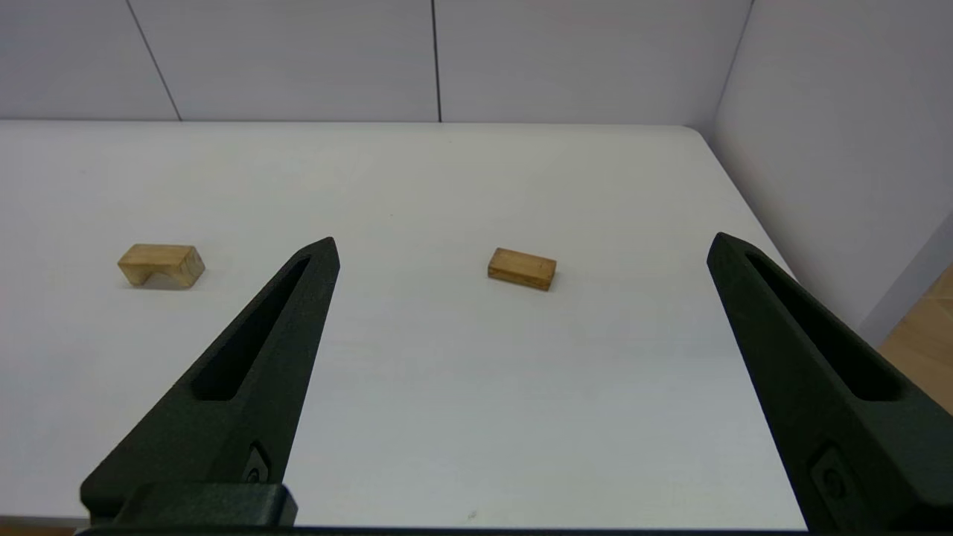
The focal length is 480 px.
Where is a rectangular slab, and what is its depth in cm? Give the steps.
Pixel: (521, 268)
Edges: (489, 261), (553, 276)
Size in the image = √((553 - 489)² + (276 - 261)²) = 66 px
Actual size ≈ 6.0 cm
Distance = focal length × actual size / size in the image = 480 × 6.0 / 66 = 43.6 cm
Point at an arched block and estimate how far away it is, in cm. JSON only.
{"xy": [162, 264], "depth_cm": 42.2}
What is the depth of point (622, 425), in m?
0.33
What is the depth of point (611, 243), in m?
0.48
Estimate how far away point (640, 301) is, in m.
0.41
